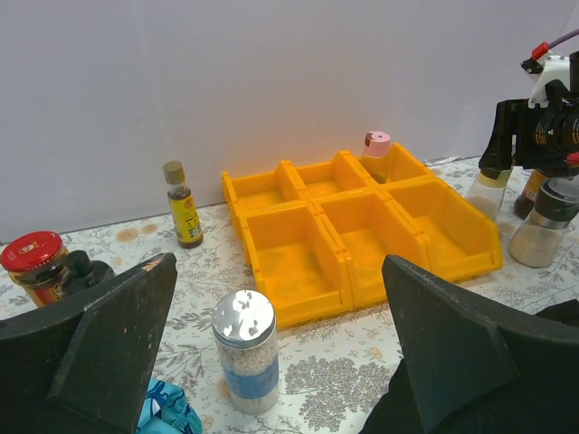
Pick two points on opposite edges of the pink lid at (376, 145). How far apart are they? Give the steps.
Physical size ≈ 5.2 cm
Opposite edges: (376, 157), (378, 131)
Size in pixels = √((378 - 376)² + (157 - 131)²) = 26 px
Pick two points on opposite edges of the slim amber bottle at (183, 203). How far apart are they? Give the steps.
Physical size ≈ 3.6 cm
Opposite edges: (171, 207), (194, 201)
Size in pixels = √((194 - 171)² + (207 - 201)²) = 24 px
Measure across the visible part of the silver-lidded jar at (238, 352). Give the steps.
Physical size ≈ 5.5 cm
Opposite edges: (219, 354), (276, 350)
Size in pixels = √((276 - 219)² + (354 - 350)²) = 57 px
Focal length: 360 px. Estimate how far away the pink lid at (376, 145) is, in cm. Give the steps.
Depth = focal length · physical size / size in pixels = 360 · 5.2 / 26 = 72.0 cm
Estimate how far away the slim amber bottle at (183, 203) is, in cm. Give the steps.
Depth = focal length · physical size / size in pixels = 360 · 3.6 / 24 = 54.0 cm
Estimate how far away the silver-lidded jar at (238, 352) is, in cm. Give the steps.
Depth = focal length · physical size / size in pixels = 360 · 5.5 / 57 = 34.7 cm
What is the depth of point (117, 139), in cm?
60.7
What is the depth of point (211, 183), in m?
0.712
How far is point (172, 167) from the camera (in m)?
0.531
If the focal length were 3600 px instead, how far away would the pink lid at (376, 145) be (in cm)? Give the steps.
Depth = focal length · physical size / size in pixels = 3600 · 5.2 / 26 = 720.0 cm
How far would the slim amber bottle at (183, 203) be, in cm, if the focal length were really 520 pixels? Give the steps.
Depth = focal length · physical size / size in pixels = 520 · 3.6 / 24 = 78.0 cm
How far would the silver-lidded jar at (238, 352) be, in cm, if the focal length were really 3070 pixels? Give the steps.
Depth = focal length · physical size / size in pixels = 3070 · 5.5 / 57 = 296.2 cm
